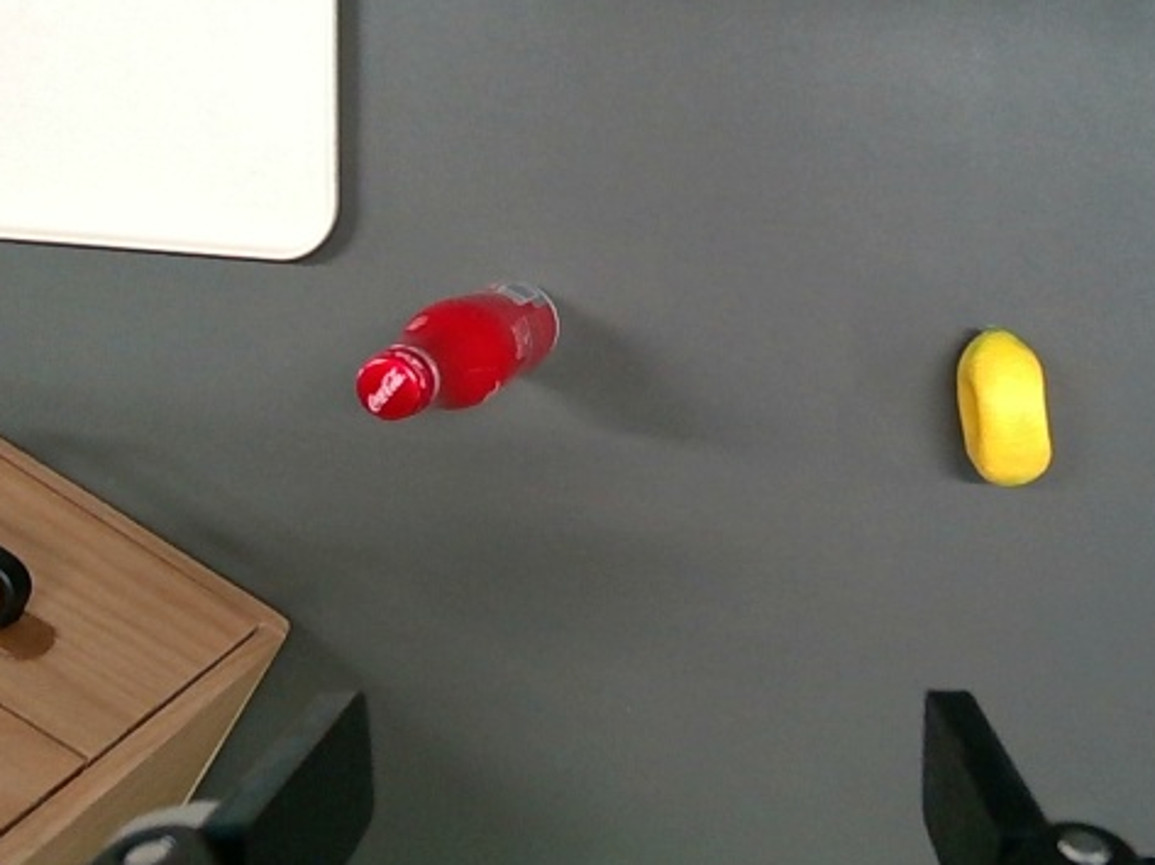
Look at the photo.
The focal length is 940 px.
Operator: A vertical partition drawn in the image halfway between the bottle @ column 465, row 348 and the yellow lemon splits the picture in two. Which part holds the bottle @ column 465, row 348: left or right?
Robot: left
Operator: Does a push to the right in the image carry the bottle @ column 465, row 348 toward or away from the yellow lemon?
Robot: toward
